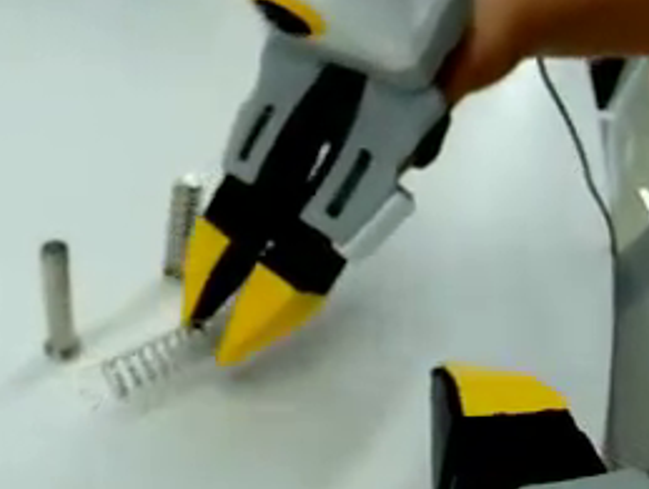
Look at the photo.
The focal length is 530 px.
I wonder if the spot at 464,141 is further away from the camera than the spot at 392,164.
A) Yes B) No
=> A
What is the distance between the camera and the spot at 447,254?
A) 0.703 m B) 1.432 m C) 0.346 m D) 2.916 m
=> C
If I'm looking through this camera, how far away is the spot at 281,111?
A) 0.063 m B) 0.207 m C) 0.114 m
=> B
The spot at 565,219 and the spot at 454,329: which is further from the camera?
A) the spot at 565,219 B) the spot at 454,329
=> A
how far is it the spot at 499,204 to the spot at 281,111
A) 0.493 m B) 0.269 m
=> B
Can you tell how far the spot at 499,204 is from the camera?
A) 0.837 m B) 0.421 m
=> B
